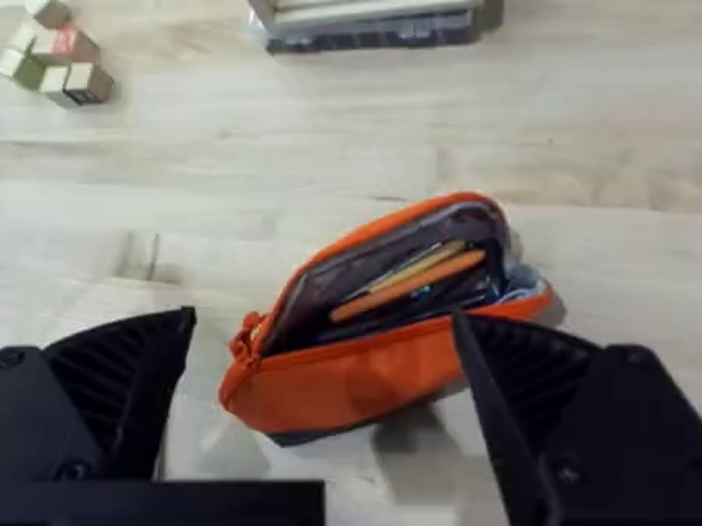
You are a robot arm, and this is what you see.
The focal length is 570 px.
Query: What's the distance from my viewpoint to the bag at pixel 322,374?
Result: Seen from the camera, the bag at pixel 322,374 lies at a depth of 35.5 cm.
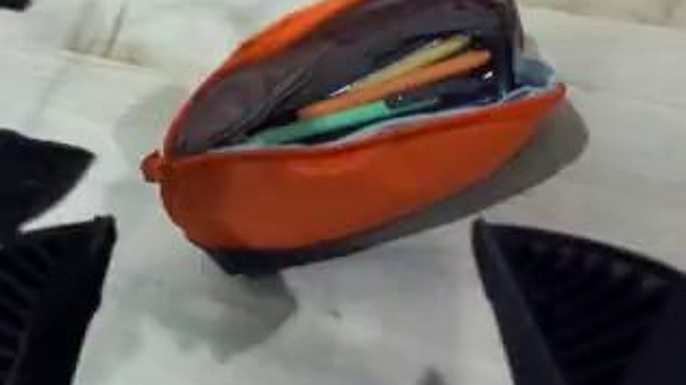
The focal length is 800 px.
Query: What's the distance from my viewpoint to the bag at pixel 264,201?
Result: Seen from the camera, the bag at pixel 264,201 lies at a depth of 43.7 cm.
